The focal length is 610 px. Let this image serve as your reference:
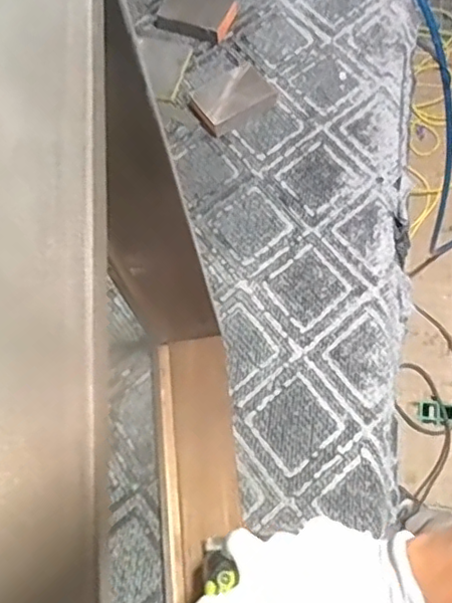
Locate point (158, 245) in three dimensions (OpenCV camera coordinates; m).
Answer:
(-0.053, -0.044, 0.485)

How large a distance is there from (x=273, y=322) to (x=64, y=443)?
0.559m

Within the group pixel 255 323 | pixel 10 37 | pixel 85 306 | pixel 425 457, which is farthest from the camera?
pixel 425 457

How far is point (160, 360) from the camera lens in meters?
0.692

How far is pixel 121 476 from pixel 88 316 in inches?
20.39

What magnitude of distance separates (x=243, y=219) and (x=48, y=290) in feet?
1.998

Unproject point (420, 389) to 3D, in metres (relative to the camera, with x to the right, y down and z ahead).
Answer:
(0.466, 0.211, 1.425)

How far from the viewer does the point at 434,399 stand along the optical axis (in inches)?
55.56

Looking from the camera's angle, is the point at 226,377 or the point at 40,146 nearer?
the point at 40,146

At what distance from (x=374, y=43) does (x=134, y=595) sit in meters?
0.773

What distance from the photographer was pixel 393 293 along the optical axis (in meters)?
0.716

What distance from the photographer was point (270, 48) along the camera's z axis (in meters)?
0.882

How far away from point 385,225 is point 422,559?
0.440 m

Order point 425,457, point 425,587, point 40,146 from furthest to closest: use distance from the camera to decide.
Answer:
point 425,457, point 425,587, point 40,146

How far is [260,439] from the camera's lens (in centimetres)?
64.9

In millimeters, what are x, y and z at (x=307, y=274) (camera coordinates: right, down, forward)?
(99, -32, 725)

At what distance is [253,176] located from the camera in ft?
2.603

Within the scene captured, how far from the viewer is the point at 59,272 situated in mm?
175

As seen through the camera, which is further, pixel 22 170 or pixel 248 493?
pixel 248 493

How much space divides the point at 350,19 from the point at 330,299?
1.508 ft

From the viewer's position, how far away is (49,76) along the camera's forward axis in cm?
20.3

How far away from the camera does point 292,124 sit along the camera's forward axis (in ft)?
2.707

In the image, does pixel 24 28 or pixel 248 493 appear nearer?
pixel 24 28
